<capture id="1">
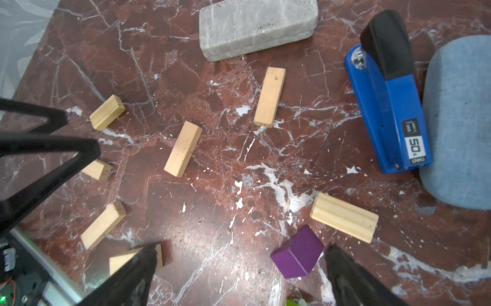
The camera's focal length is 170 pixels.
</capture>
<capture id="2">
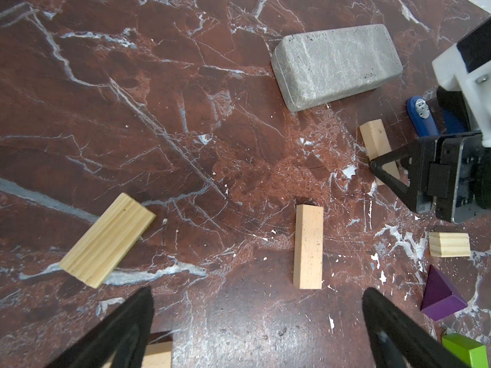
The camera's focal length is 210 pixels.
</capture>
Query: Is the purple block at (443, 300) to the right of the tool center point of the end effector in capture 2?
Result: Yes
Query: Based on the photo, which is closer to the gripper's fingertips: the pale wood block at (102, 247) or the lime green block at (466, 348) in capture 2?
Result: pale wood block
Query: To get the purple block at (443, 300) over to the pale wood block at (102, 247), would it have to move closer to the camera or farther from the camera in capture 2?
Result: closer
